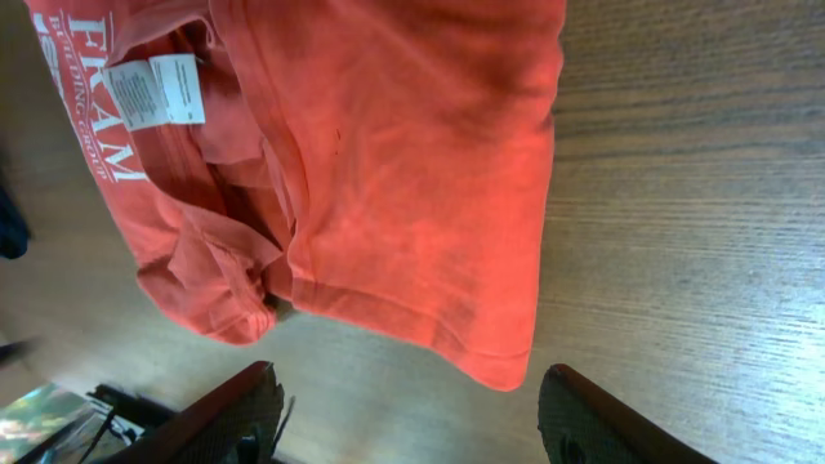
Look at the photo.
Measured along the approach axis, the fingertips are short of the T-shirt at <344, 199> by 0.129 metres.
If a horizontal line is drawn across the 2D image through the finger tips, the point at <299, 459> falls below it.
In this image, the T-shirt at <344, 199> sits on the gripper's left.
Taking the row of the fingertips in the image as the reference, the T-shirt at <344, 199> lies above it.
